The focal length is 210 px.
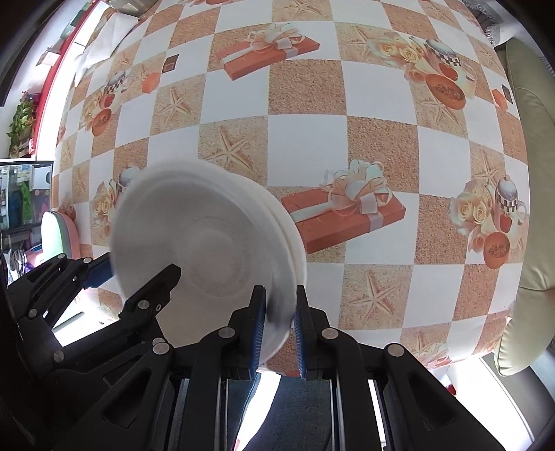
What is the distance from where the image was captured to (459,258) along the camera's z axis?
0.547 ft

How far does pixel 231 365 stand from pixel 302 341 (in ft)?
0.092

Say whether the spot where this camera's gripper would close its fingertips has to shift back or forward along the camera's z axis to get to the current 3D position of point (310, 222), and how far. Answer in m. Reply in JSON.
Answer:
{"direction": "forward", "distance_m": 0.054}

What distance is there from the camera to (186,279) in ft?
0.525

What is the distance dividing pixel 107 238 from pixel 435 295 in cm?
40.1

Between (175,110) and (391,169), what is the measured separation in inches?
8.89

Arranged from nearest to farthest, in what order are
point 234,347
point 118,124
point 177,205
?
point 234,347, point 177,205, point 118,124

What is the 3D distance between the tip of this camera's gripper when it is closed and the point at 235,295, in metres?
0.050

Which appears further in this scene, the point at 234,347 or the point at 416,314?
the point at 416,314

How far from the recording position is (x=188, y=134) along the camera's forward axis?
183mm

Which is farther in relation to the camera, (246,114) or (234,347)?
(246,114)

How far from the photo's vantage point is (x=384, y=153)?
0.539 feet

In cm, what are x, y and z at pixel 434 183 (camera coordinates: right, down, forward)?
(14.6, -5.3, 16.0)

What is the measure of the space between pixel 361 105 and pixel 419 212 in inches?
4.42

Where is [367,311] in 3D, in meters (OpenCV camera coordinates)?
(0.086, 0.071, 0.189)

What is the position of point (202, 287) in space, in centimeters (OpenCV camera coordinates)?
(-6.2, 3.9, 16.3)

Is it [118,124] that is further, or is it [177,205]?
[118,124]

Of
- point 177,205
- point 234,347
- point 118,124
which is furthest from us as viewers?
point 118,124

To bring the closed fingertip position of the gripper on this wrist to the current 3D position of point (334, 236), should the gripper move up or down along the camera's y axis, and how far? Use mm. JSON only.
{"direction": "up", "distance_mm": 39}

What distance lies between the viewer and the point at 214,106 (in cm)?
17.6

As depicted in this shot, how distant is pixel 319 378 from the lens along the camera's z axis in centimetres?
6.3

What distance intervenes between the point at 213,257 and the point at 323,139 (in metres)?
0.135

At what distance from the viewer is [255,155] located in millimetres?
179

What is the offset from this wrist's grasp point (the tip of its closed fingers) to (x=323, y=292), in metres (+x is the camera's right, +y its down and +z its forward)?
(0.039, 0.013, 0.063)

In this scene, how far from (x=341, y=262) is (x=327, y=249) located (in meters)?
0.017

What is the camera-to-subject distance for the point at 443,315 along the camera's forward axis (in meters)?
0.178

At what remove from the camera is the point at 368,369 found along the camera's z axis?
0.199 ft
